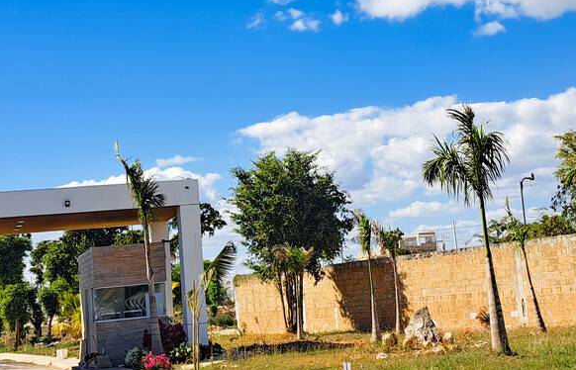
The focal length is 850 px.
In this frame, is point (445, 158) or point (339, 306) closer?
point (445, 158)

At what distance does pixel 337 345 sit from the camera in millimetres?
31080

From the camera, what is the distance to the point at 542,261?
28.8m

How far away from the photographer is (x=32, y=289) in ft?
204

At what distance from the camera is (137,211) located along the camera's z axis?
32632mm

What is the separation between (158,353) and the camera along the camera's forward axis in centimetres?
2946

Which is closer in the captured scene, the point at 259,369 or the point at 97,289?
the point at 259,369

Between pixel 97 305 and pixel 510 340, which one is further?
pixel 97 305

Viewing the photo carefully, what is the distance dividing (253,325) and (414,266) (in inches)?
755

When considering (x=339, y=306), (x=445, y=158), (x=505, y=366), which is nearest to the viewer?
(x=505, y=366)

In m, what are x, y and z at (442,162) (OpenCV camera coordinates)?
(4.05, -0.61, 22.97)

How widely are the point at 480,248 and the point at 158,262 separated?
12.2 metres

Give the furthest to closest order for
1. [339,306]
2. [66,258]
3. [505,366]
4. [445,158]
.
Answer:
1. [66,258]
2. [339,306]
3. [445,158]
4. [505,366]

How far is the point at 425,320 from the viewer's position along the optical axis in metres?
25.4

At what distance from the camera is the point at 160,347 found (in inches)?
1165

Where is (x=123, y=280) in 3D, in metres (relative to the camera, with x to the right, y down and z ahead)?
(-6.35, 3.65, 32.46)

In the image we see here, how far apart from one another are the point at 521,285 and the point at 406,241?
1278 inches

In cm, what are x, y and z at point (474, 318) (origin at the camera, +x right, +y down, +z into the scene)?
(666, 477, 3173)

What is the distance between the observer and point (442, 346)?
79.9 ft

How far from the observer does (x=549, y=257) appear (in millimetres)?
28535

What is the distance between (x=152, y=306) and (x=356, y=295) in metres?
11.2

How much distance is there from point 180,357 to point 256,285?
22062mm

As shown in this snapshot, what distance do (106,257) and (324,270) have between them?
12.6 metres
